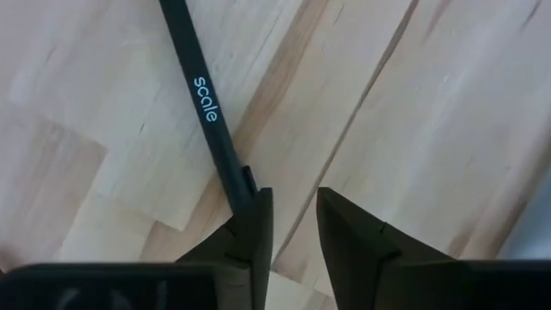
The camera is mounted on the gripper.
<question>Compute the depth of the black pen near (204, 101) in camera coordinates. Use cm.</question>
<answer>about 12 centimeters</answer>
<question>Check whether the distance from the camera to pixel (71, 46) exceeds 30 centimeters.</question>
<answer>no</answer>
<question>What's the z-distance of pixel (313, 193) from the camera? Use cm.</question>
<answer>about 13 centimeters</answer>
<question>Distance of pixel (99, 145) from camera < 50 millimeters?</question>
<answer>no</answer>
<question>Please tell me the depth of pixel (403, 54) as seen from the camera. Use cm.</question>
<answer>about 13 centimeters</answer>
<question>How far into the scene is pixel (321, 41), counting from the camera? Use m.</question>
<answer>about 0.13 meters</answer>
